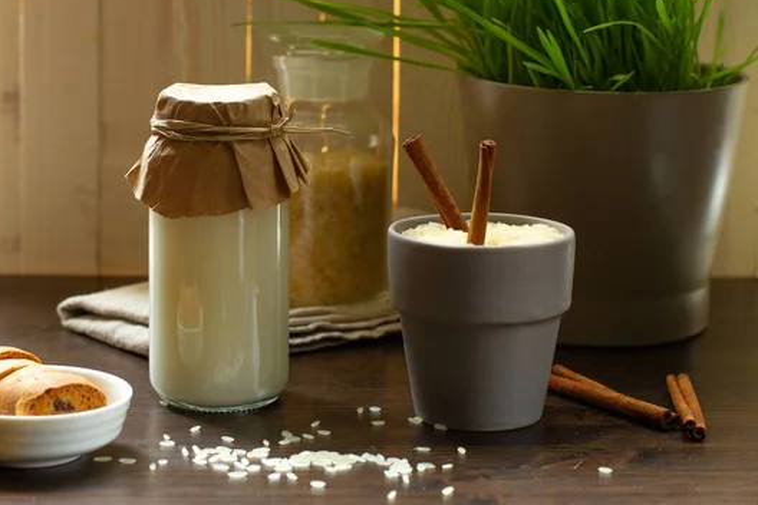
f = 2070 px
**How far is the glass jar with brown sugar at (x=336, y=172) from where the picture was taken (metres)?**
1.27m.

**Depth ordering question: the gray planter pot at (x=618, y=195) in front of the white ceramic bowl at (x=29, y=428) relative to the camera? Write 1 for yes and 0 for no.**
0

**depth from camera for the linen napkin at (x=305, y=323)
I need it in metres.**
1.25m.

**Which is the more faraway one, the spot at (x=240, y=395) or the spot at (x=15, y=147)?**
The spot at (x=15, y=147).

